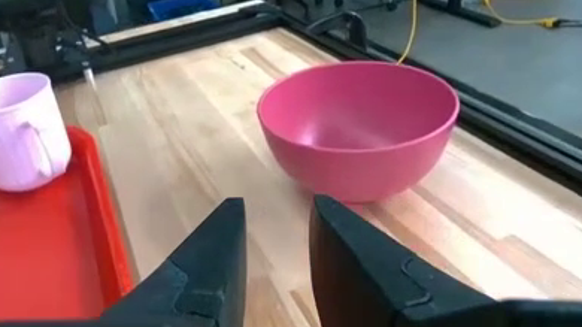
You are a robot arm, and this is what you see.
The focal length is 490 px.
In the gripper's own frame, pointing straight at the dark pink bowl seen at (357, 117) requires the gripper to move down.
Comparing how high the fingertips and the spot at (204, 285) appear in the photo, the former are higher.
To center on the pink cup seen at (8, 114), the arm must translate left.
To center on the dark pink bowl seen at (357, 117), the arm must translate right.
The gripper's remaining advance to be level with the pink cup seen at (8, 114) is 0.287 m.
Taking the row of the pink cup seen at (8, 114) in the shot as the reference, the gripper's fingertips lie below it.
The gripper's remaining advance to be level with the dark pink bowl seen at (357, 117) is 0.314 m.
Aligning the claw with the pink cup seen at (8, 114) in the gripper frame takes 0.196 m to the left and 0.071 m down.
